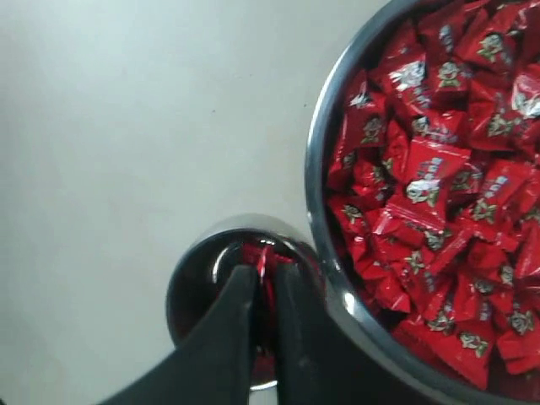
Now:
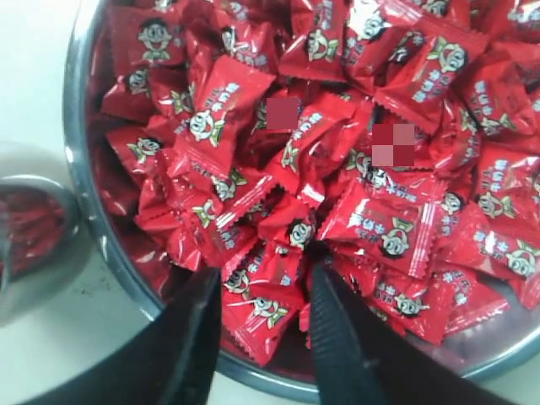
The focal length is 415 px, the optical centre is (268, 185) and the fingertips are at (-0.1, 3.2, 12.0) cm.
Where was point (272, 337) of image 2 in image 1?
[482, 365]
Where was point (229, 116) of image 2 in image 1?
[441, 182]
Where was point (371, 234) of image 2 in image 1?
out of view
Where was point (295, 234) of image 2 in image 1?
[505, 274]
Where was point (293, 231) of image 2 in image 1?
[502, 271]
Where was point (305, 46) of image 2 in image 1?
[487, 127]
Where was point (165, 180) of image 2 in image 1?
[372, 237]
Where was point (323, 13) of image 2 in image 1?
[499, 102]
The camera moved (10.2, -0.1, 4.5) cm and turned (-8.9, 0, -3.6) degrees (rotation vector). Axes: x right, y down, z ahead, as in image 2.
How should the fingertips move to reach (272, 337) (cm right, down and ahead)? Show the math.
In image 1: (482, 365)
Lens distortion: small
With the camera's turn undone = (482, 365) rotated by (8.9, 0, 3.6) degrees = (461, 305)
Parallax in x = 461 − 272 = 189 px
Pixels from centre = 461 − 268 = 193 px
Depth = (focal length × move right − pixels from centre × move ahead) ÷ parallax = (415 × 10.2 − 193 × 4.5) ÷ 189 = (4233 − 868.5) ÷ 189 = 3364.5 ÷ 189 = 17.8 cm
Right of the camera = (x − centre x) × depth ÷ focal length = (272 − 268) × 17.8 ÷ 415 = 0.2 cm
Down from the camera = (y − centre y) × depth ÷ focal length = (337 − 185) × 17.8 ÷ 415 = 6.5 cm
Offset = (right, down, depth) − fingertips = (0.2, 6.5, 17.8) − (-0.1, 3.2, 12.0) = (0.3, 3.3, 5.8) cm
Between the fingers? no
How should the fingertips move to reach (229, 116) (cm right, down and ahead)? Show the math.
In image 1: (441, 182)
Lens distortion: small
With the camera's turn undone = (441, 182) rotated by (8.9, 0, 3.6) degrees = (445, 128)
Parallax in x = 445 − 229 = 216 px
Pixels from centre = 445 − 268 = 177 px
Depth = (focal length × move right − pixels from centre × move ahead) ÷ parallax = (415 × 10.2 − 177 × 4.5) ÷ 216 = (4233 − 796.5) ÷ 216 = 3436.5 ÷ 216 = 15.9 cm
Right of the camera = (x − centre x) × depth ÷ focal length = (229 − 268) × 15.9 ÷ 415 = -1.5 cm
Down from the camera = (y − centre y) × depth ÷ focal length = (116 − 185) × 15.9 ÷ 415 = -2.6 cm
Offset = (right, down, depth) − fingertips = (-1.5, -2.6, 15.9) − (-0.1, 3.2, 12.0) = (-1.4, -5.8, 3.9) cm
Between the fingers? no
